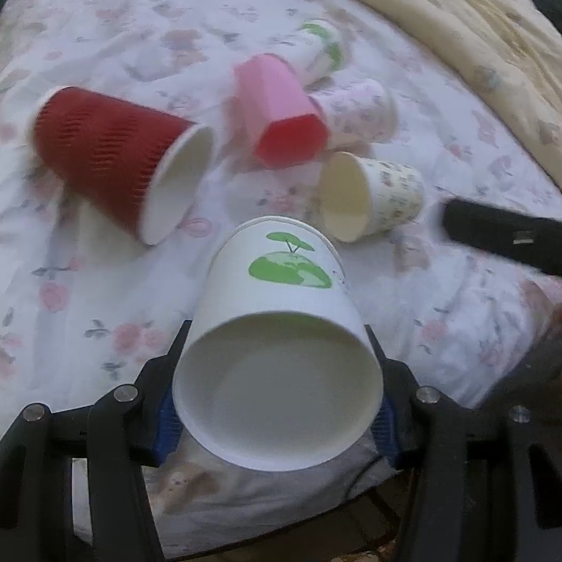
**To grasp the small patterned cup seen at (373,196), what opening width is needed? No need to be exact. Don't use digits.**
nine centimetres

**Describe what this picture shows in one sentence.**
A black gripper holds a white paper cup with a green design above a floral cloth, where a red ribbed cup, a pink cup and several smaller patterned cups lie on their sides.

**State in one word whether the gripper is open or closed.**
Closed

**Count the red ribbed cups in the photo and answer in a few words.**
One red ribbed cup

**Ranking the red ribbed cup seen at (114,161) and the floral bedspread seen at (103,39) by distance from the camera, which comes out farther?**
the floral bedspread

